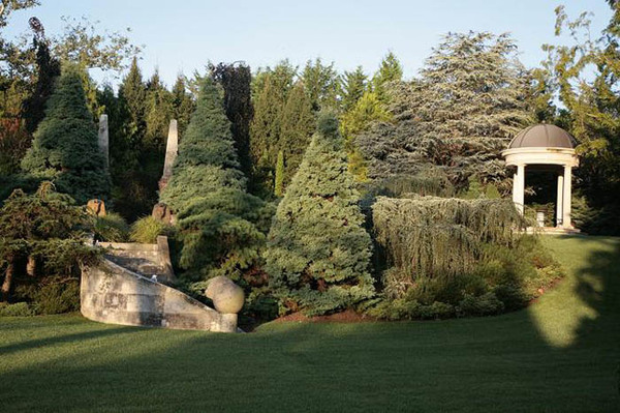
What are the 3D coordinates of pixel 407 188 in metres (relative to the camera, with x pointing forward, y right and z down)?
(21.66, 2.98, -0.54)

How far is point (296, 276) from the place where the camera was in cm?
1568

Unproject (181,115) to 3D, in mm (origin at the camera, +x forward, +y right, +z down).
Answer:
(30312, -5504, -3890)

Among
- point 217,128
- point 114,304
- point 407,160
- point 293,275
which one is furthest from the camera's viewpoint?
point 407,160

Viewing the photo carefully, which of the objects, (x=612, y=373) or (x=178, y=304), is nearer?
(x=612, y=373)

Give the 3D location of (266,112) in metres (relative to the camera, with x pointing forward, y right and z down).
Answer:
(30.81, -1.91, -4.09)

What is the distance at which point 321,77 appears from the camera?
43.7 metres

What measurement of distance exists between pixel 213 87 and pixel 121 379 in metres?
15.1

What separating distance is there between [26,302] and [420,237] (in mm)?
8623

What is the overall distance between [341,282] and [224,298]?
11.4ft

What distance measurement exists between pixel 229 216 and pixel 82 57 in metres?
29.3

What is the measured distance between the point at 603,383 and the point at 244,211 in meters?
11.3

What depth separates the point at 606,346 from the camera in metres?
12.1

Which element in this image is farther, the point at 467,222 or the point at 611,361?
the point at 467,222

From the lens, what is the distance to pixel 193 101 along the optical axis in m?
31.3

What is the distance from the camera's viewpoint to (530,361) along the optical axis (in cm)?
1057

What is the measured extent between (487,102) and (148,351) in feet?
87.0

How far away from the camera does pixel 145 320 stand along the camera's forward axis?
13211mm

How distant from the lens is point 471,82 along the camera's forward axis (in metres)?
33.3

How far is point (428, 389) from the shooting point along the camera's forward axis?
8000mm

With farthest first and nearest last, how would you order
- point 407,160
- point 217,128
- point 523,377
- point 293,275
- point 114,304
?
point 407,160
point 217,128
point 293,275
point 114,304
point 523,377

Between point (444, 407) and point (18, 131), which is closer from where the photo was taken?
point (444, 407)

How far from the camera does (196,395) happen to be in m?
7.23
